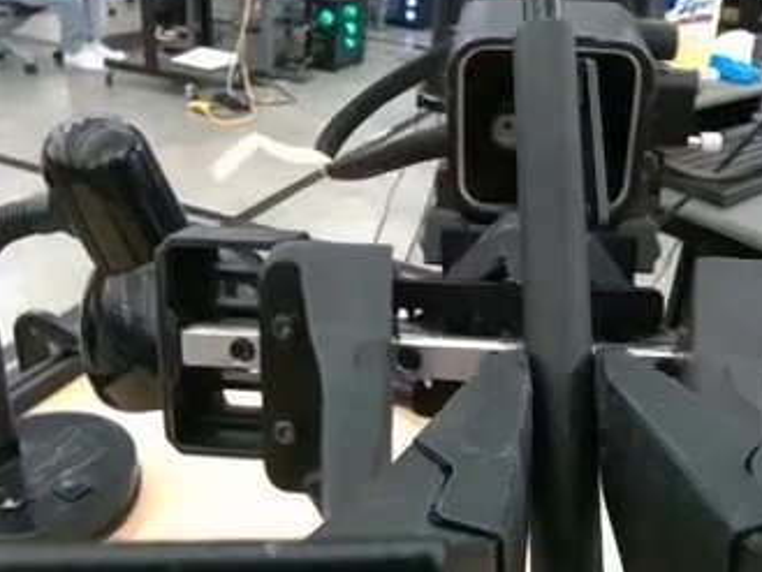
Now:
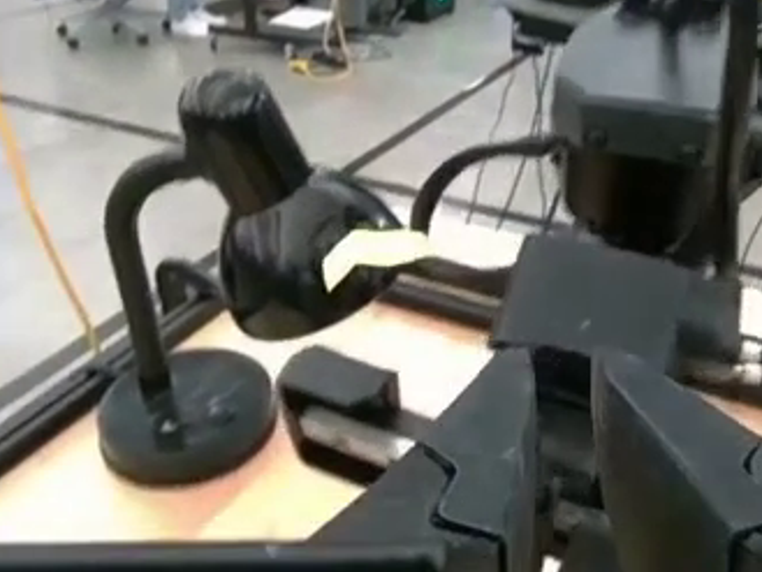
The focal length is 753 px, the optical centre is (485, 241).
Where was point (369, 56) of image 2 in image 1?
[274, 101]
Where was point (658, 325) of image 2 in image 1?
hidden
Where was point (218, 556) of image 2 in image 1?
on the gripper
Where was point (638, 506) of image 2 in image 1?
on the gripper
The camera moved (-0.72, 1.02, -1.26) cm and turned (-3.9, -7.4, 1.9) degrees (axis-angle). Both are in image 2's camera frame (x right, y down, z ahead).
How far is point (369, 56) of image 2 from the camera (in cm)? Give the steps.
Match in image 1: (274, 101)
Lens distortion: small
Corrected for the turn = (274, 101) rotated by (3.9, 7.4, -1.9) degrees = (368, 57)
Shift in x = 368 - 369 = -1 px, too small to triangulate
Depth by eye ~ 440.1 cm
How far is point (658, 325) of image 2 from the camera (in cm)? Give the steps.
Match in image 1: hidden, so can't triangulate
Depth by eye ~ 18.4 cm
